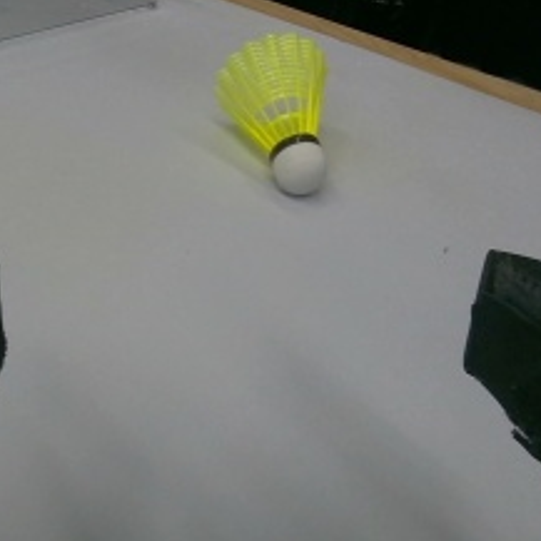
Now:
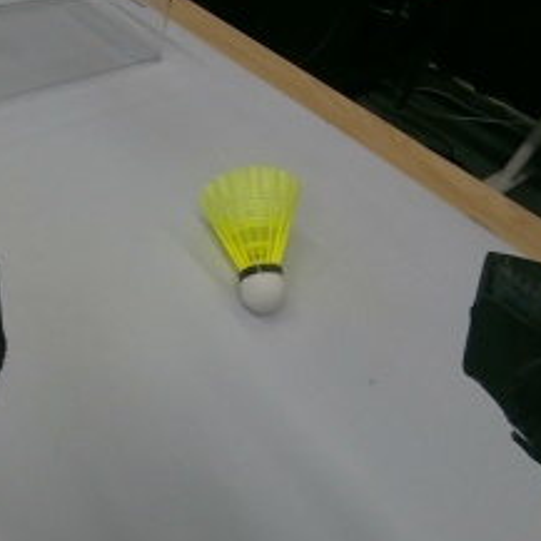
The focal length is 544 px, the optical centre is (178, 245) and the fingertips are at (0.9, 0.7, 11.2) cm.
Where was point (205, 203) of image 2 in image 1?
[222, 91]
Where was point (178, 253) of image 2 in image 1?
[197, 152]
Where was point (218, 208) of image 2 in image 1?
[236, 90]
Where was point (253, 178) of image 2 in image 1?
[271, 47]
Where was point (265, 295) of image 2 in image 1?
[304, 168]
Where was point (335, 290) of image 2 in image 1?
[382, 171]
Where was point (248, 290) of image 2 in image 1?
[282, 166]
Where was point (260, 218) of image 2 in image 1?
[286, 88]
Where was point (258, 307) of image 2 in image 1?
[296, 188]
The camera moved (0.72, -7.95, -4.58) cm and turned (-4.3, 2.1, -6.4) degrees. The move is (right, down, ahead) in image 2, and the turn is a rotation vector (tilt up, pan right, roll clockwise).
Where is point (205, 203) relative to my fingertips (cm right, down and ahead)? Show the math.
In image 1: (222, 91)
Lens distortion: small
With the camera's turn undone = (222, 91) rotated by (4.3, -2.1, 6.4) degrees = (222, 51)
Disparity in y = 51 - 203 = -152 px
Pixels from centre = 51 - 245 = -194 px
Depth = (focal length × move down - pixels from centre × move ahead) / disparity = (544 × (-7.95) - (-194) × (-4.58)) / (-152) = (-4324.8 - 888.52) / (-152) = -5213.32 / (-152) = 34.3 cm
Right of the camera = (x - centre x) × depth / focal length = (205 - 178) × 34.3 / 544 = 1.7 cm
Down from the camera = (y - centre y) × depth / focal length = (203 - 245) × 34.3 / 544 = -2.6 cm
From the fingertips = (right, down, depth) - fingertips = (1.7, -2.6, 34.3) - (0.9, 0.7, 11.2) = (0.8, -3.3, 23.1) cm
Between the fingers? no
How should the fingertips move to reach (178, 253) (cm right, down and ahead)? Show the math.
In image 1: (197, 152)
Lens distortion: small
With the camera's turn undone = (197, 152) rotated by (4.3, -2.1, 6.4) degrees = (190, 111)
Disparity in y = 111 - 253 = -142 px
Pixels from centre = 111 - 245 = -134 px
Depth = (focal length × move down - pixels from centre × move ahead) / disparity = (544 × (-7.95) - (-134) × (-4.58)) / (-142) = (-4324.8 - 613.72) / (-142) = -4938.52 / (-142) = 34.8 cm
Right of the camera = (x - centre x) × depth / focal length = (178 - 178) × 34.8 / 544 = 0.0 cm
Down from the camera = (y - centre y) × depth / focal length = (253 - 245) × 34.8 / 544 = 0.5 cm
From the fingertips = (right, down, depth) - fingertips = (0.0, 0.5, 34.8) - (0.9, 0.7, 11.2) = (-0.9, -0.2, 23.6) cm
Between the fingers? no
